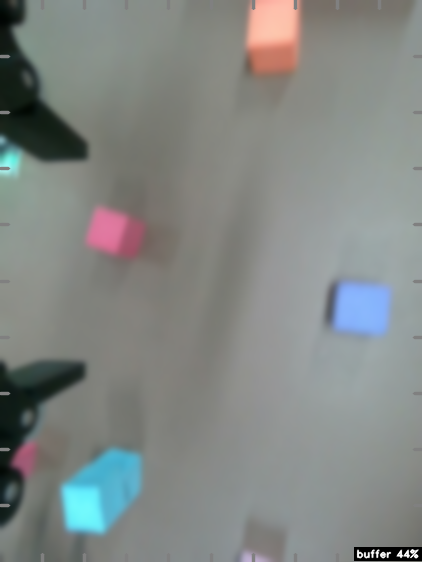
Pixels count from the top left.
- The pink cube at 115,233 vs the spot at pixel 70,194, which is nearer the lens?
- The pink cube at 115,233.
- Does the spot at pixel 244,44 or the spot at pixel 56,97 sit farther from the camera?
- The spot at pixel 56,97.
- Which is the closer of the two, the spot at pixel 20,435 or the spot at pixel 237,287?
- The spot at pixel 20,435.
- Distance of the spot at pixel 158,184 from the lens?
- 55.6 centimetres.
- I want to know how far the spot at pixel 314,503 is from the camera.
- 47.5 centimetres.
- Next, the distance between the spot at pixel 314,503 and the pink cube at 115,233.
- 48.2 centimetres.
